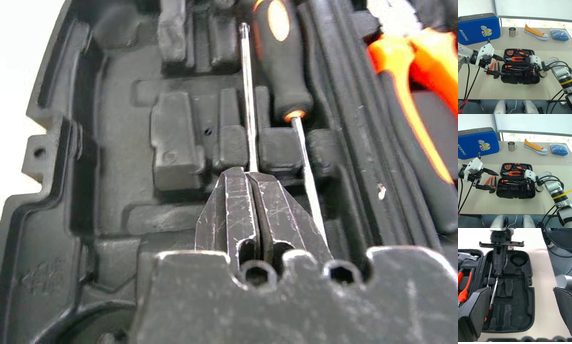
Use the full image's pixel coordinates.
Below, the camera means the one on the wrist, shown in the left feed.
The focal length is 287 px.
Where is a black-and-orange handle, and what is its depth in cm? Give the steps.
Pixel: (277, 51)
Endpoints: (260, 62), (302, 55)
Span in the image = √((302 − 260)² + (62 − 55)²) = 43 px
Actual span ≈ 2.1 cm
Distance = focal length × actual span / span in the image = 287 × 2.1 / 43 = 14.0 cm
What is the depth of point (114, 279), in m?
0.110
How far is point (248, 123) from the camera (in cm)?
12.9
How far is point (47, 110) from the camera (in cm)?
12.4
